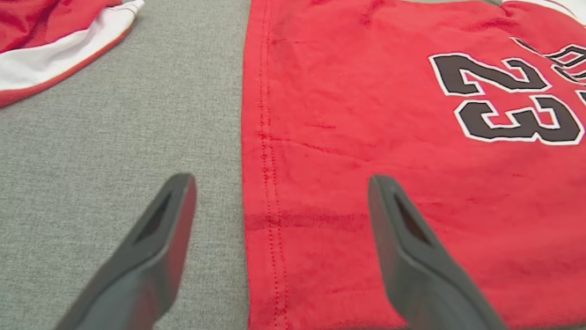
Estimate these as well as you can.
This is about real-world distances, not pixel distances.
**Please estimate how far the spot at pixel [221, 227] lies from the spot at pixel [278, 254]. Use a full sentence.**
The segment joining the spot at pixel [221, 227] and the spot at pixel [278, 254] has a length of 1.3 in.

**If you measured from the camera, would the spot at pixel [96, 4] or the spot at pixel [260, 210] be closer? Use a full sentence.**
Of the spot at pixel [96, 4] and the spot at pixel [260, 210], the lower depth value goes to the spot at pixel [260, 210].

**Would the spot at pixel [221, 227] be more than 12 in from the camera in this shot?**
No.

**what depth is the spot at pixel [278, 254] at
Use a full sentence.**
The scene depth at the spot at pixel [278, 254] is 7.9 in.

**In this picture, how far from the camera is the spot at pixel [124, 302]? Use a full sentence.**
From the look of it, the spot at pixel [124, 302] is 2.7 in from the camera.

